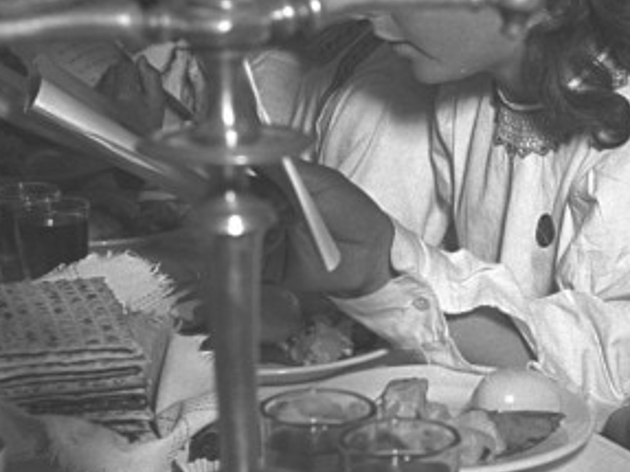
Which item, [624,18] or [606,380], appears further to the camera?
[624,18]

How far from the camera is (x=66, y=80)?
122cm

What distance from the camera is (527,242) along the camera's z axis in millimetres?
1871

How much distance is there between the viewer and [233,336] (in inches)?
24.4

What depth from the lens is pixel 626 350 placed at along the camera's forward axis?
156 centimetres

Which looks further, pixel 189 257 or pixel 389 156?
pixel 389 156

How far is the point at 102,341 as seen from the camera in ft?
3.90

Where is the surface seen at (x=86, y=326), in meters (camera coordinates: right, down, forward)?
(-0.17, 0.07, 1.24)

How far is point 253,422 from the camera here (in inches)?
25.2

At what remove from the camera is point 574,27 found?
184cm

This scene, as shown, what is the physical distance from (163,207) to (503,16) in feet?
4.32

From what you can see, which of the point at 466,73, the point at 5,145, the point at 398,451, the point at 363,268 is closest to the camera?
the point at 398,451

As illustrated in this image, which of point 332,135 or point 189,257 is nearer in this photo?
point 189,257

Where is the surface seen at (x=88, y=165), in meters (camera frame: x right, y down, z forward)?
(-0.28, -0.09, 2.04)

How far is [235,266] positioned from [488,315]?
101 cm

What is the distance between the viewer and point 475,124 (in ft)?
6.53

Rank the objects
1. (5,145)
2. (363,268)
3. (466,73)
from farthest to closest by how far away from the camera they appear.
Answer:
1. (5,145)
2. (466,73)
3. (363,268)

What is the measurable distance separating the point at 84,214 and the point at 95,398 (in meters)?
0.51

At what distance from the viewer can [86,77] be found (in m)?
2.16

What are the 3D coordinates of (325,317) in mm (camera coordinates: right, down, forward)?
(11, 79, 1548)

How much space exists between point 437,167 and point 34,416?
3.38ft

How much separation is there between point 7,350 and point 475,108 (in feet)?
3.10

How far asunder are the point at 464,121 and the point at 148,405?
2.87 ft
